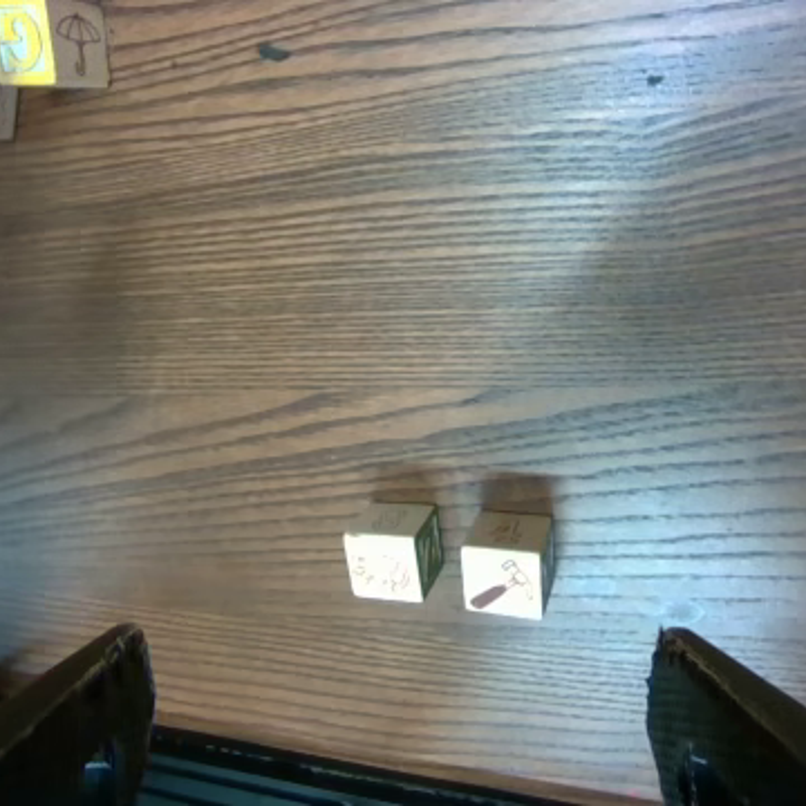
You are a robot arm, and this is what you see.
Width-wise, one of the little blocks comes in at 4.2 cm.
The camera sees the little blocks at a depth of 28.7 cm.
